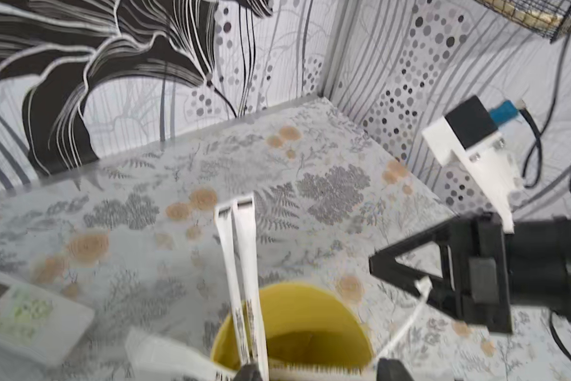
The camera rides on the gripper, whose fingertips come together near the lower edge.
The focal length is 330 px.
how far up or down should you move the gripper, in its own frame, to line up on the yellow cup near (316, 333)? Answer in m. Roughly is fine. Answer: 0.15 down
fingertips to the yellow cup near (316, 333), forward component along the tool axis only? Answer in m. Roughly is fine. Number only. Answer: 0.14
